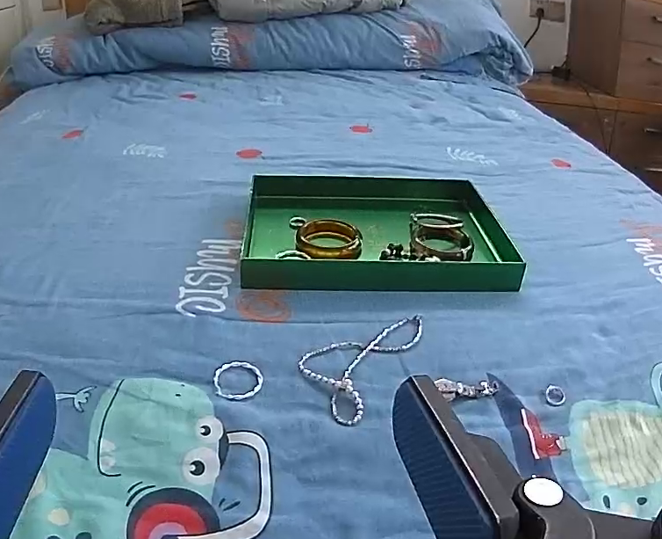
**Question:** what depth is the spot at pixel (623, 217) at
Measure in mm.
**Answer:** 745 mm from the camera.

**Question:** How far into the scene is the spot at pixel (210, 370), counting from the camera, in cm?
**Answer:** The spot at pixel (210, 370) sits about 44.5 cm away.

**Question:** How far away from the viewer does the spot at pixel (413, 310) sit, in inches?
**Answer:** It's about 20.6 in away.

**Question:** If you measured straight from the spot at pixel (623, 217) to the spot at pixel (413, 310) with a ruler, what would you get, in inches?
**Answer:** My estimate is 17.7 in.

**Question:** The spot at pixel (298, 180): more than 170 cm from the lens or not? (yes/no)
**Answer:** no

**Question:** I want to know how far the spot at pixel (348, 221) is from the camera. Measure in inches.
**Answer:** The depth is 26.7 in.

